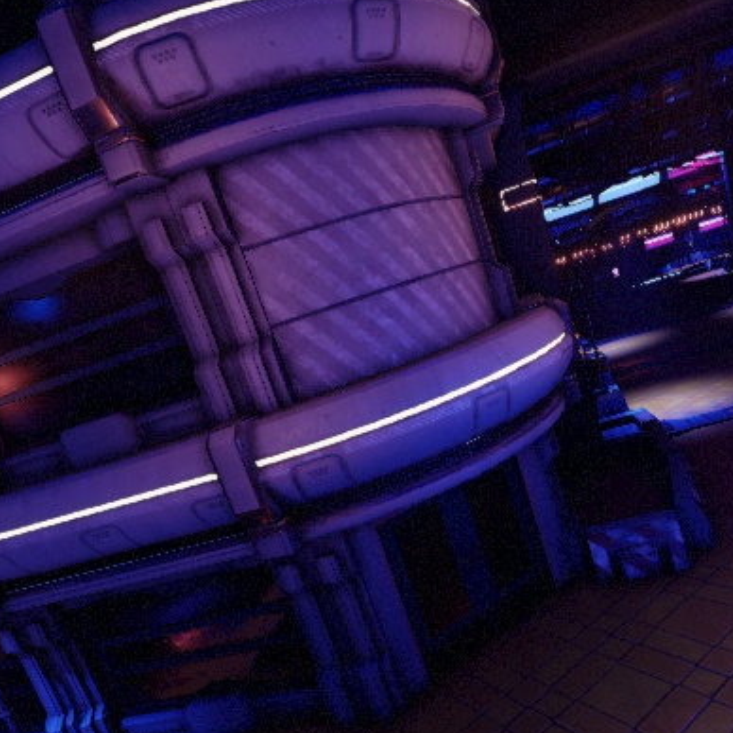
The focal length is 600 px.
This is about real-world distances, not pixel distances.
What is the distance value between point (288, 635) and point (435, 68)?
325 inches

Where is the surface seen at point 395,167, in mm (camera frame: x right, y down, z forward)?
(425, -2590, 8331)

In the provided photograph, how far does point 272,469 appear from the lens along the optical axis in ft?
23.5

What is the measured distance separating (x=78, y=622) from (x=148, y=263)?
590 centimetres

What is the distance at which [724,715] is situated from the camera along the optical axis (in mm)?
6195

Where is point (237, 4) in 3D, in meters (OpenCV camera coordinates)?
(-1.29, -3.67, 6.76)

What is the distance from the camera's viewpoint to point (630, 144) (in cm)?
1767

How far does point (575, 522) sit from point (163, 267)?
8.03 meters

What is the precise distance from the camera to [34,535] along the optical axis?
813 cm

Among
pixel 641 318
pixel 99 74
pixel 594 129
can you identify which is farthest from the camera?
pixel 641 318

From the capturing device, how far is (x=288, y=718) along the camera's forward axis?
29.3ft

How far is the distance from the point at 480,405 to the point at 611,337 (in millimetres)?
28291

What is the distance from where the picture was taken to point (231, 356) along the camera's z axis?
7973 millimetres

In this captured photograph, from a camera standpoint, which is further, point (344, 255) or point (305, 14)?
point (344, 255)

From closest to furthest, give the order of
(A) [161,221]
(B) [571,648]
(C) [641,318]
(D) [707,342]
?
1. (A) [161,221]
2. (B) [571,648]
3. (D) [707,342]
4. (C) [641,318]

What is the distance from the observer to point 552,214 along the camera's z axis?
157 feet

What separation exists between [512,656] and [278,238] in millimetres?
6807

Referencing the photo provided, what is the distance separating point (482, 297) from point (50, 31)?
241 inches

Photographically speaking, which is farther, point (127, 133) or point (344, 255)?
point (344, 255)

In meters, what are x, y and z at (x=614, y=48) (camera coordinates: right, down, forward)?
(5.68, -7.11, 14.12)

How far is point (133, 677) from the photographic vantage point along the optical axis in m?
9.84

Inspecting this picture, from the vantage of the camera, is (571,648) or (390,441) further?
(571,648)

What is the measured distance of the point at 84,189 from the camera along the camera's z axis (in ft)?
24.5
